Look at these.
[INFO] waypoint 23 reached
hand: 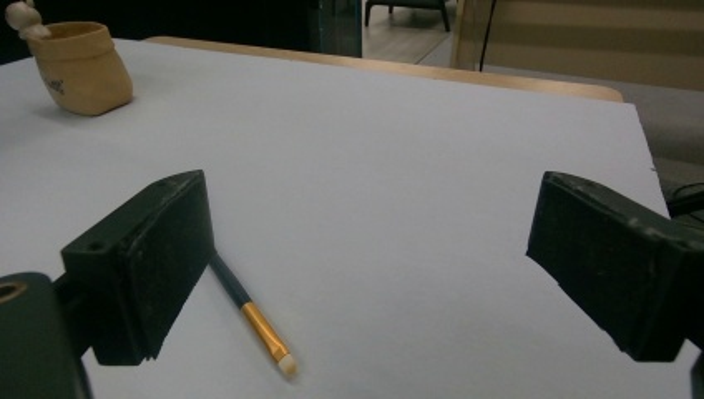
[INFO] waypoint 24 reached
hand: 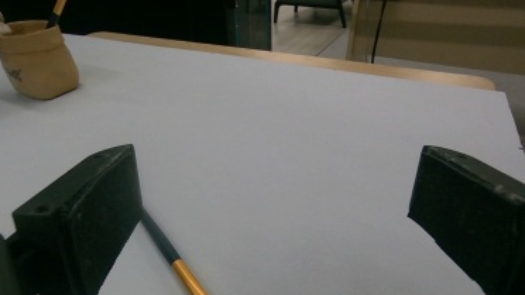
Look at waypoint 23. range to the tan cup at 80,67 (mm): 348
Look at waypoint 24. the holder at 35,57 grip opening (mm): 74
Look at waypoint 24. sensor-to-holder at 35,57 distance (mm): 351
